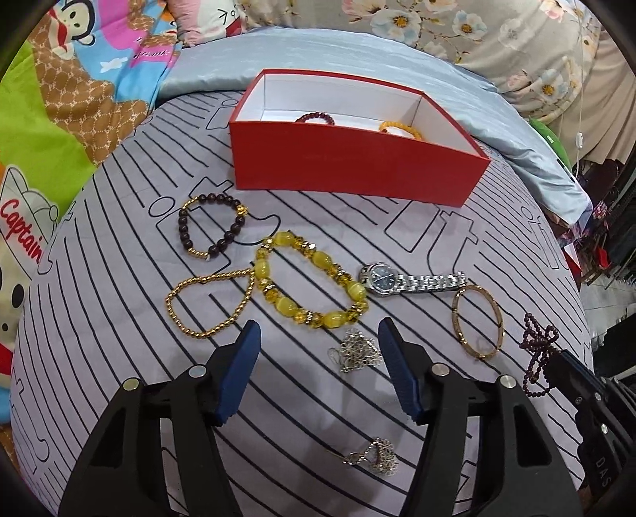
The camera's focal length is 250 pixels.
Between the spot at pixel (129,135) and the spot at pixel (215,256), the one that lies farther from the camera is the spot at pixel (129,135).
Between the spot at pixel (289,111) and the spot at pixel (112,315), the one that lies farther from the camera is the spot at pixel (289,111).
Between the spot at pixel (251,357) and the spot at pixel (274,306), the one that lies farther from the camera is the spot at pixel (274,306).
The spot at pixel (330,283) has a depth from the camera of 6 in.
Straight-line distance, the spot at pixel (274,306) to the spot at pixel (289,111): 11 in.
From the spot at pixel (129,135) to the spot at pixel (251,357) it is 14 in.
